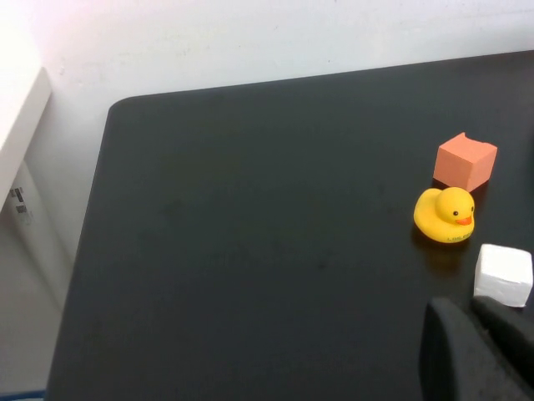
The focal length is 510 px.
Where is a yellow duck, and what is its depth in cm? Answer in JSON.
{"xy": [444, 215], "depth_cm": 43.8}
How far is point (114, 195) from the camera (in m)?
0.531
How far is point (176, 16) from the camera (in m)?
0.651
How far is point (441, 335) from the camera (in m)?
0.100
